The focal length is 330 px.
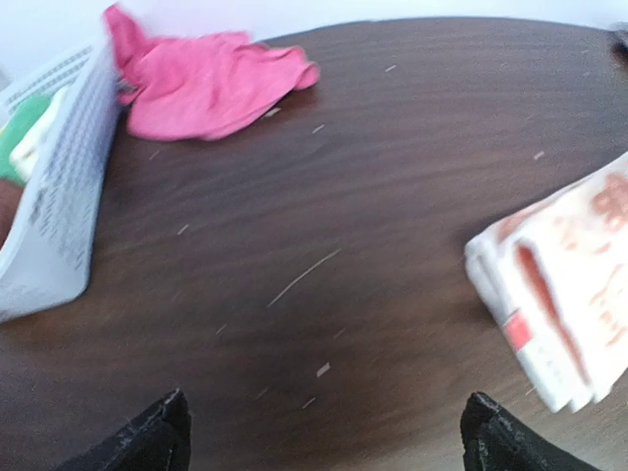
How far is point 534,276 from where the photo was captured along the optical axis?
0.553 ft

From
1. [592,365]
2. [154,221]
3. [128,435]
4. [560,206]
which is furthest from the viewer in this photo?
[154,221]

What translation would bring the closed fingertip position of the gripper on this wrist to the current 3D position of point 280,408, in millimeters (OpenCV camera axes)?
(-26, 43, 84)

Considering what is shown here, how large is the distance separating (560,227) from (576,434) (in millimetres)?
134

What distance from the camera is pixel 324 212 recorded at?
0.238 m

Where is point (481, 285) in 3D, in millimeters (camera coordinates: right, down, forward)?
(101, 25, 192)

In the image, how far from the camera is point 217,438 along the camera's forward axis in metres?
0.171

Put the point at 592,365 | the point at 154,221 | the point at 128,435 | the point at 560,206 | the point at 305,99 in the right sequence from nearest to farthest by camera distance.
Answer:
the point at 128,435
the point at 592,365
the point at 560,206
the point at 154,221
the point at 305,99

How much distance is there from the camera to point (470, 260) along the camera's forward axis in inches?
7.76

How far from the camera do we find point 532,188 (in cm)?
22.8

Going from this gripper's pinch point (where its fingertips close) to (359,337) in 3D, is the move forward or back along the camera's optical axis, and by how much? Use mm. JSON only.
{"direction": "forward", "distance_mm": 100}

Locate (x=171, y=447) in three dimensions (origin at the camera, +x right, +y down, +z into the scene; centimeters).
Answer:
(-4.6, 6.1, 8.0)

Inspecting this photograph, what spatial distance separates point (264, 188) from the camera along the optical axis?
0.255m

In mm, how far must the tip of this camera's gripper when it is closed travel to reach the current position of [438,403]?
106

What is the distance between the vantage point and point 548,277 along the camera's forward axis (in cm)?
15.9

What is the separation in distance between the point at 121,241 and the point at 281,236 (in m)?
0.145

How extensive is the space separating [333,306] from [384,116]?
0.180 metres

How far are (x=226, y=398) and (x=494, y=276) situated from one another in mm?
181

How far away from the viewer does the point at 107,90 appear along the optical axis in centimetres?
28.6

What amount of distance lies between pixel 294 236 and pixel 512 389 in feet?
0.578

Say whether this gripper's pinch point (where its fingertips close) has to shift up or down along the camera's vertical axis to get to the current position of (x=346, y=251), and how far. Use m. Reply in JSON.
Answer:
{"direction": "up", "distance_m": 0.049}

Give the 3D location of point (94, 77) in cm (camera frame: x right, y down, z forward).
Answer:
(-21.9, -16.2, 23.7)

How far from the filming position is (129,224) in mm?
257

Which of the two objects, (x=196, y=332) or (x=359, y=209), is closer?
(x=196, y=332)

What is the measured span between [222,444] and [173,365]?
2.43 inches

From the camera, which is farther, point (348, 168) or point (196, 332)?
point (348, 168)

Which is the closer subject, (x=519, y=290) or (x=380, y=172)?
(x=519, y=290)
